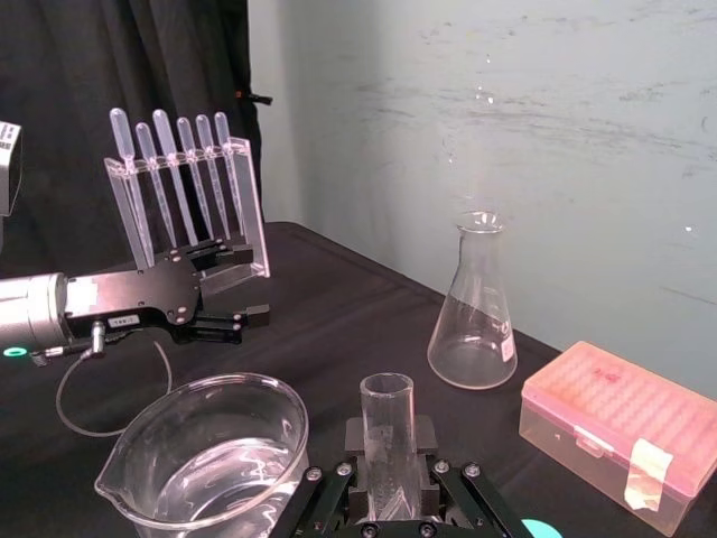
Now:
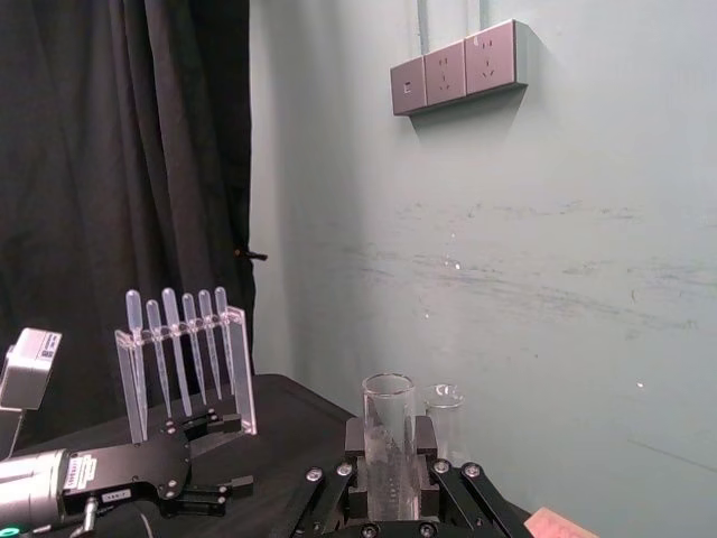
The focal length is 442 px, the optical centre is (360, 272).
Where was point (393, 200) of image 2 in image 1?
[418, 19]
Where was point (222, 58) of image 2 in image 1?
out of view
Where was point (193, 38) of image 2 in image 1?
out of view
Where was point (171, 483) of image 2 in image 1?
[181, 309]
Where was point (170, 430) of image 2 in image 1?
[176, 259]
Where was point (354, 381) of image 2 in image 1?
[368, 235]
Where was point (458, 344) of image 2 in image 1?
[483, 191]
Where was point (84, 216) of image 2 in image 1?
[58, 45]
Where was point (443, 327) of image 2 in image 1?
[467, 173]
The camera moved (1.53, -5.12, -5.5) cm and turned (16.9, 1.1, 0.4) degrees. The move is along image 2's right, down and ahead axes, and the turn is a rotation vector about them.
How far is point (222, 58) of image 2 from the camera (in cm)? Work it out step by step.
In image 1: out of view, so can't triangulate
Estimated depth ≈ 106.0 cm
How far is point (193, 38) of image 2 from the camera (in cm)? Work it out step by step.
In image 1: out of view, so can't triangulate
Estimated depth ≈ 88.3 cm
